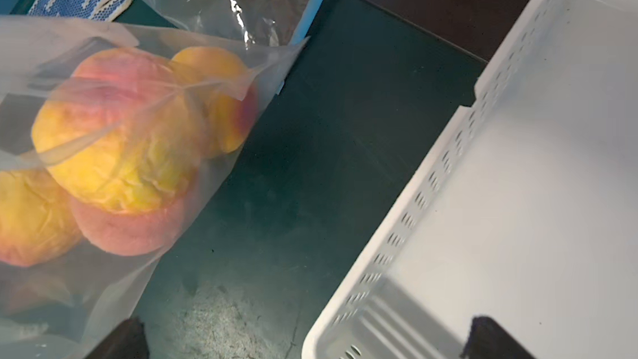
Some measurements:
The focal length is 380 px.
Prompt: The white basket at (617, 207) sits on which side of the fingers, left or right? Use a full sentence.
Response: Compared with the jaws, the white basket at (617, 207) is off to the right.

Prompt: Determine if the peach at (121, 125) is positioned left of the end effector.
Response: Yes.

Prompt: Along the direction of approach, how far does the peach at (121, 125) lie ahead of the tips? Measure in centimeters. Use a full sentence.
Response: Moving straight along its axis, the tool tip reaches the level of the peach at (121, 125) after 10.8 cm.

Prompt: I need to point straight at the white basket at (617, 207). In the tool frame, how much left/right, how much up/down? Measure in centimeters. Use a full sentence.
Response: To center the white basket at (617, 207) on the tool axis, the gripper moves 21.3 cm to the right and 7.0 cm down.

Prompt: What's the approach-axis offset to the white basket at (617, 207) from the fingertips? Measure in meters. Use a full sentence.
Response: The approach depth from the fingertips to the white basket at (617, 207) is about 0.147 m.

